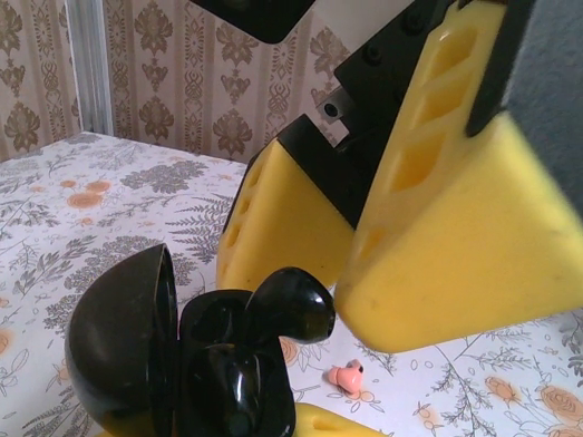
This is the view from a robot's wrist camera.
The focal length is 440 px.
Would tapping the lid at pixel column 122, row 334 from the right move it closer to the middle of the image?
no
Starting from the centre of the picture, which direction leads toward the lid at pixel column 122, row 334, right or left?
left
